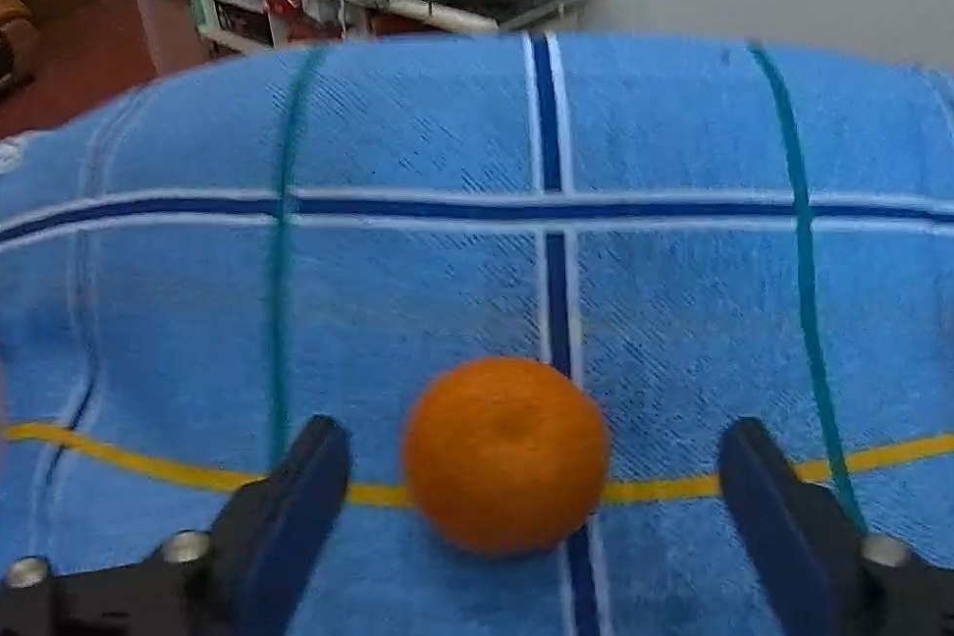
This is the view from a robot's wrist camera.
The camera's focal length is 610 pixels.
**Based on the image, is the orange at pixel 505,454 less than 8 centimetres across? Yes or no?**
Yes

**the spot where the orange at pixel 505,454 is: what camera-relative move (left/right, up/down, forward/back) gets the blue checked cloth at pixel 425,277 there?**
2.3 centimetres right / 3.6 centimetres down / 4.1 centimetres back

